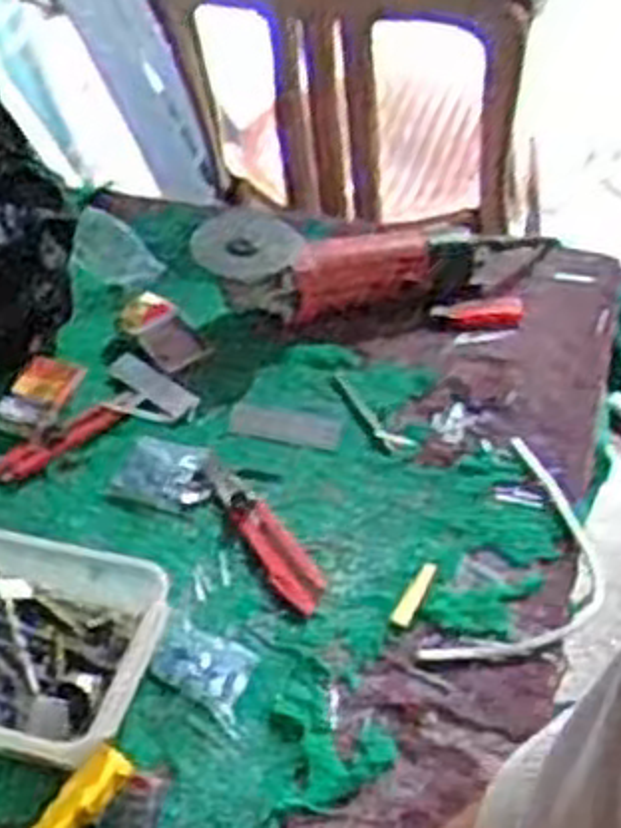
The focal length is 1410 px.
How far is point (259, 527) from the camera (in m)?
1.11
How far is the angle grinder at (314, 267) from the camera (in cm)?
131.9
